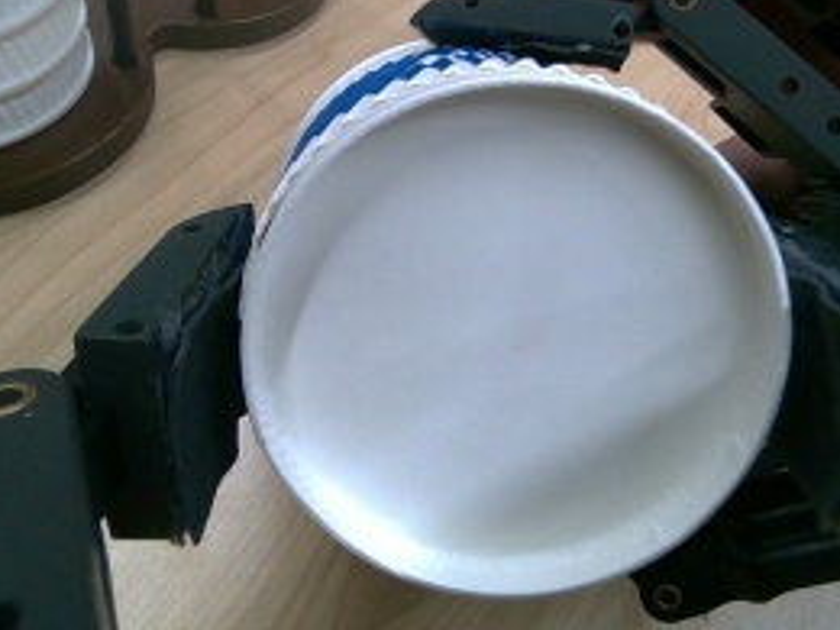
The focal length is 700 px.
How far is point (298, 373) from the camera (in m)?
0.08
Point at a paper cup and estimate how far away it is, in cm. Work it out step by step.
Position in the image: (515, 298)
Endpoints: (249, 260), (776, 403)
Apparent span = sqrt((776 - 249)^2 + (403 - 260)^2) = 546 px
Real span: about 6.1 cm
Depth = focal length * real span / apparent span = 700 * 6.1 / 546 = 7.8 cm
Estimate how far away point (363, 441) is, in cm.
8.2
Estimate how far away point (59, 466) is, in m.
0.06
